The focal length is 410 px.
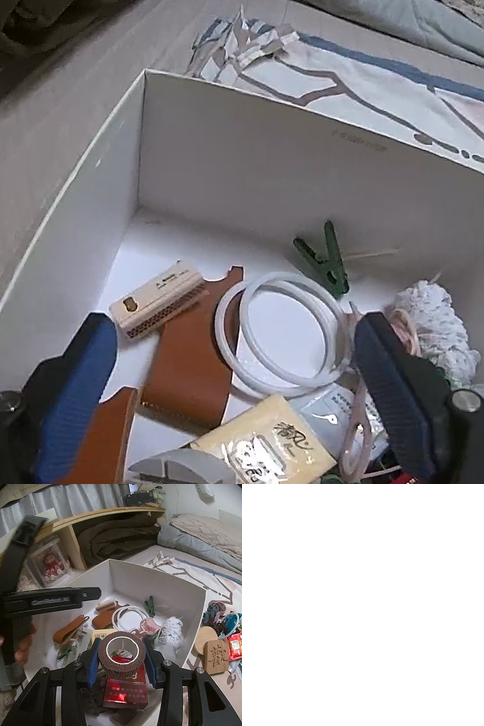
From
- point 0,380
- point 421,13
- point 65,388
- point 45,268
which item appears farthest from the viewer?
point 421,13

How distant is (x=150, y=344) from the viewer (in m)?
0.228

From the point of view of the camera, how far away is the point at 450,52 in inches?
26.16

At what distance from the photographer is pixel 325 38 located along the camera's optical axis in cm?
59.0

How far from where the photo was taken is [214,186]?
262 mm

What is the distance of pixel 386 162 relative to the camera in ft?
0.746

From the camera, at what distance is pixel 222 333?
23.1 cm

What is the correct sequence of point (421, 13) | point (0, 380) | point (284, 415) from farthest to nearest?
1. point (421, 13)
2. point (284, 415)
3. point (0, 380)

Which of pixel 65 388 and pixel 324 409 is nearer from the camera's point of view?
pixel 65 388

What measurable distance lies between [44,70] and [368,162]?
382mm

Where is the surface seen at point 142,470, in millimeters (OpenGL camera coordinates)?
(-44, -103, -160)

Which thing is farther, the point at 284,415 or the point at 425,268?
the point at 425,268

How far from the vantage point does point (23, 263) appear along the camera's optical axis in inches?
4.80

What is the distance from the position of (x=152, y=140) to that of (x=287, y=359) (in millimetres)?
158

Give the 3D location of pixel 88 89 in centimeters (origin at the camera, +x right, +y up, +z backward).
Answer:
(-16.5, 16.2, -39.4)

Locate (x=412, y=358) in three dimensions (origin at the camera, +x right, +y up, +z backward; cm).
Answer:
(4.2, -2.9, -9.2)

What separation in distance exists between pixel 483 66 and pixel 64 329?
2.825 ft

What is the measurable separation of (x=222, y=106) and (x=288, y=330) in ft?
0.472

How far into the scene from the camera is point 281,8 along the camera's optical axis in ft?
2.064

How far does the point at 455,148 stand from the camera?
440mm

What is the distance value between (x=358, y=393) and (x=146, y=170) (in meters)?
0.194

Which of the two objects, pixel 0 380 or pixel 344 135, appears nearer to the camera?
pixel 0 380

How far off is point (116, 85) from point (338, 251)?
298mm
